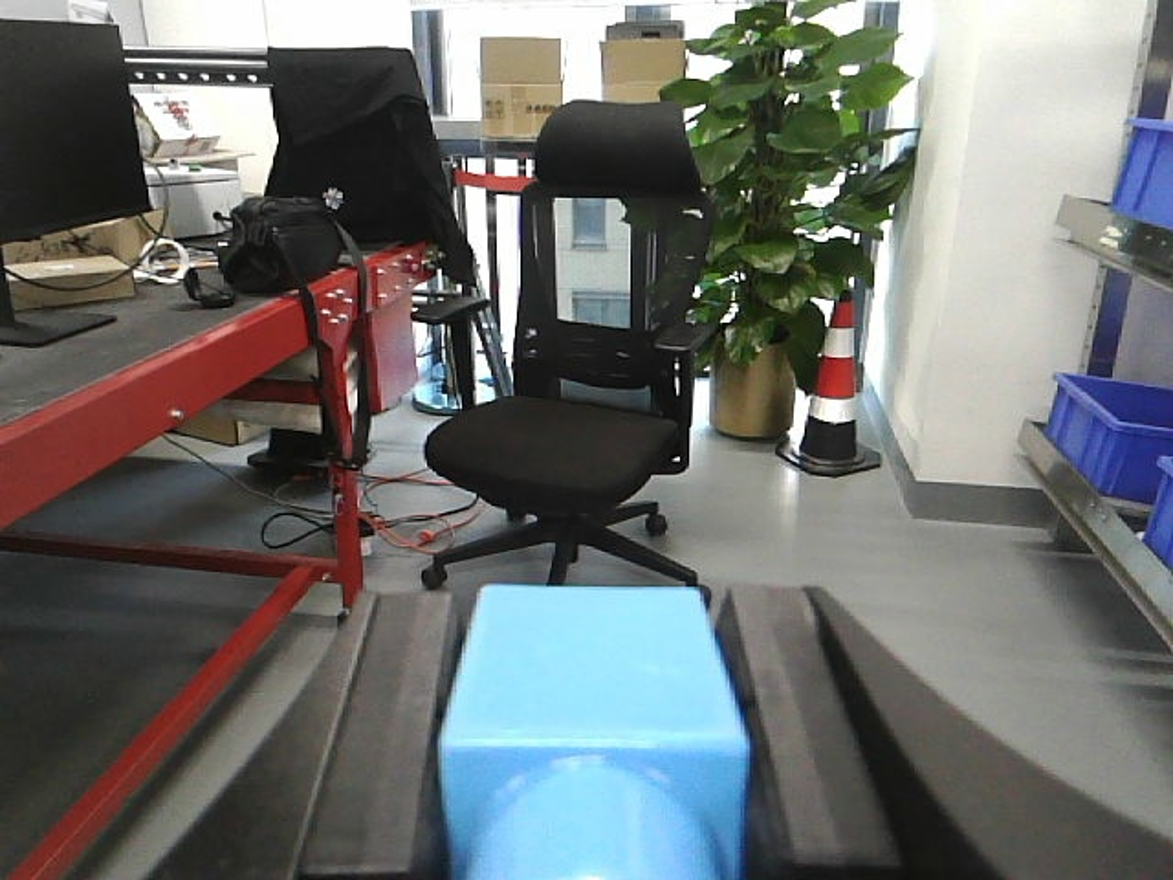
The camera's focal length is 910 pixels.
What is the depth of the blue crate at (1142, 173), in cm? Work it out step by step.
Real size: about 17.9 cm
Edge pixels: (1142, 120), (1142, 220)
Size in the image = 220 - 120 = 100 px
Distance = focal length * real size / size in the image = 910 * 17.9 / 100 = 162.9 cm
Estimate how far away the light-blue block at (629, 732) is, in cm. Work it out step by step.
Real size: about 2.7 cm
Edge pixels: (442, 732), (745, 732)
Size in the image = 745 - 442 = 303 px
Distance = focal length * real size / size in the image = 910 * 2.7 / 303 = 8.1 cm
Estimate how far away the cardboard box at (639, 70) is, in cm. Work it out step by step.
Real size: about 23.4 cm
Edge pixels: (603, 70), (684, 70)
Size in the image = 684 - 603 = 81 px
Distance = focal length * real size / size in the image = 910 * 23.4 / 81 = 262.9 cm
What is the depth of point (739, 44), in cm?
250.6
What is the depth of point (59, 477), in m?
1.13
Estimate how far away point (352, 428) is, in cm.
184.4
